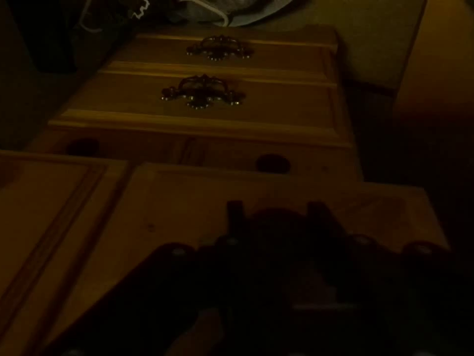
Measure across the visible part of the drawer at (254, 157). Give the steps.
Actual size: about 17.8 cm
Edges: (187, 152), (359, 165)
Apparent size = sqrt((359 - 187)^2 + (165 - 152)^2) = 172 px
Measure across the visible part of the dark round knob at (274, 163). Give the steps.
Actual size: about 3.2 cm
Edges: (256, 162), (290, 165)
Apparent size = sqrt((290 - 256)^2 + (165 - 162)^2) = 34 px
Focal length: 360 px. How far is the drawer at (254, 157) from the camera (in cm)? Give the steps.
Distance = focal length * actual size / apparent size = 360 * 17.8 / 172 = 37.3 cm
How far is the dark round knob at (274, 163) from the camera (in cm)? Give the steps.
Distance = focal length * actual size / apparent size = 360 * 3.2 / 34 = 33.9 cm
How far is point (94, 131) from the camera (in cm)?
41.6
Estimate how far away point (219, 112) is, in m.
0.436
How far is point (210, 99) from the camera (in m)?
0.456
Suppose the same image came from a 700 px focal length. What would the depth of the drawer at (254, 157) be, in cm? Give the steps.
Distance = focal length * actual size / apparent size = 700 * 17.8 / 172 = 72.4 cm
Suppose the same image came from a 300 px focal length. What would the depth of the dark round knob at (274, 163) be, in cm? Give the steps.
Distance = focal length * actual size / apparent size = 300 * 3.2 / 34 = 28.2 cm
